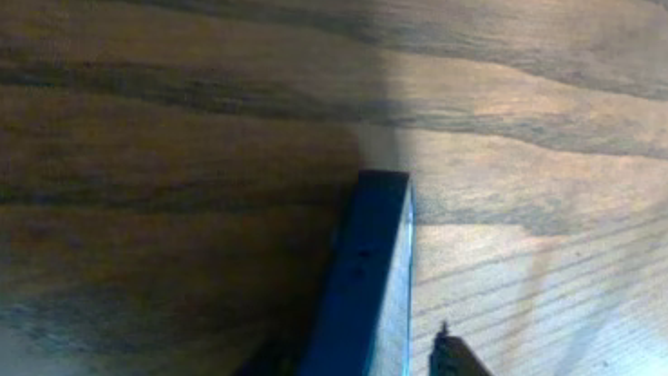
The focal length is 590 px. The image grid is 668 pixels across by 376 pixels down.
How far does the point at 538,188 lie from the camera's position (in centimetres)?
11.8

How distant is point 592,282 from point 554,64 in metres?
0.077

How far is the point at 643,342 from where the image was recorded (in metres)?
0.203

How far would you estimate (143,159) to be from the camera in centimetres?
6.8

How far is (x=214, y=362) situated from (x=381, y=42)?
0.175 feet

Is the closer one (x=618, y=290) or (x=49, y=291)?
(x=49, y=291)

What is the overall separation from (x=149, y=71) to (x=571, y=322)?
0.447ft

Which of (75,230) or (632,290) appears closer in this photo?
(75,230)

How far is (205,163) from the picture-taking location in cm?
7.3

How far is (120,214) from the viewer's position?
0.230 ft

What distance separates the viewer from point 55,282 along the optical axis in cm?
7.0

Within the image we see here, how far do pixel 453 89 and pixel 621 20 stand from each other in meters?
0.042

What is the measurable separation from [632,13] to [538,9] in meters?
0.029

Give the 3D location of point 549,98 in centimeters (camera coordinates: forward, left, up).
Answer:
(10.5, -4.0, 1.6)

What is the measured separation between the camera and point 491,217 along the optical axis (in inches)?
4.46

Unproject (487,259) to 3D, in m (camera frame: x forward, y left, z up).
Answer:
(0.119, -0.031, -0.015)

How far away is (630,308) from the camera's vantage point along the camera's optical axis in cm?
18.0

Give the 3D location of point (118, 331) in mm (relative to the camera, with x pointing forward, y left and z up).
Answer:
(78, 28, -18)

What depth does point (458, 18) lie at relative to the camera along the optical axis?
8.4 cm

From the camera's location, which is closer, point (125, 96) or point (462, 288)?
point (125, 96)

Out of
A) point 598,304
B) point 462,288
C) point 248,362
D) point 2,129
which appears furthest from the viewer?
point 598,304

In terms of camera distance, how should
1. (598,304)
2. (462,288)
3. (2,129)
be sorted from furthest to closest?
(598,304) → (462,288) → (2,129)
